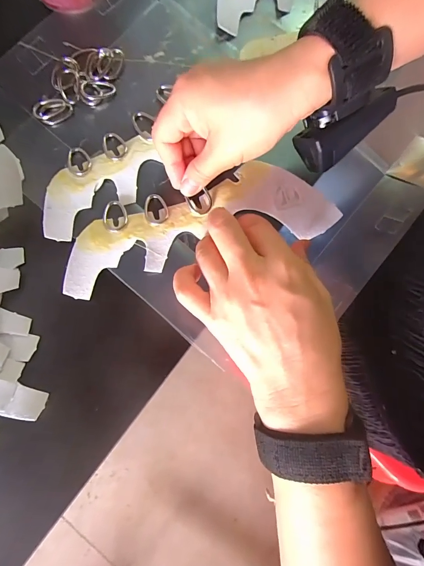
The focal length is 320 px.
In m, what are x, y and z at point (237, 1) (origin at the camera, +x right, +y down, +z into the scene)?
(0.024, -0.264, 0.297)

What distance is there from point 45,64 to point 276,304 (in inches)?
11.35

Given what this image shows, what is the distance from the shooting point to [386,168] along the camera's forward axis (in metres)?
0.280

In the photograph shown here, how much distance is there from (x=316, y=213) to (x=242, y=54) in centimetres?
17.3

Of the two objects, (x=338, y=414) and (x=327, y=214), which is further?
(x=327, y=214)

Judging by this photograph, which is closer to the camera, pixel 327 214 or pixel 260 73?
pixel 260 73

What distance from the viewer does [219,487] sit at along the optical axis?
3.019 ft

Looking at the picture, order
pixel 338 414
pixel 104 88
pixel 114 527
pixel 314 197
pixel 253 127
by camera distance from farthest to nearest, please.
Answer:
pixel 114 527 → pixel 104 88 → pixel 314 197 → pixel 253 127 → pixel 338 414

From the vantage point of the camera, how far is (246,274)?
0.610 ft

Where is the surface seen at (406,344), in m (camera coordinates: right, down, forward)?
(0.131, 0.041, 0.213)

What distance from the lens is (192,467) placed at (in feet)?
3.072

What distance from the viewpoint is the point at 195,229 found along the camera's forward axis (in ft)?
0.850

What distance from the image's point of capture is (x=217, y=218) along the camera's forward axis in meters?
0.203

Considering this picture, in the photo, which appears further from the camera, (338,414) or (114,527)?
(114,527)

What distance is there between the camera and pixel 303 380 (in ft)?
0.564

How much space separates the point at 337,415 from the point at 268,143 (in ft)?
0.552

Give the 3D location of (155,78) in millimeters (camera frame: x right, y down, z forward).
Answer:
(-51, -185, 288)

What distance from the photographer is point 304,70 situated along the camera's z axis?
0.580 ft

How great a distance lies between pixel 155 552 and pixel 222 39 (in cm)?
113.8

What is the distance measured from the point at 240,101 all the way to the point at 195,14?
0.629 ft

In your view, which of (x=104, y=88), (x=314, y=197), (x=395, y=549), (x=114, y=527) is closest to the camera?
(x=314, y=197)

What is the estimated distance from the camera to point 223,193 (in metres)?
0.261

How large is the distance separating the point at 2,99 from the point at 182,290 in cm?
24.3
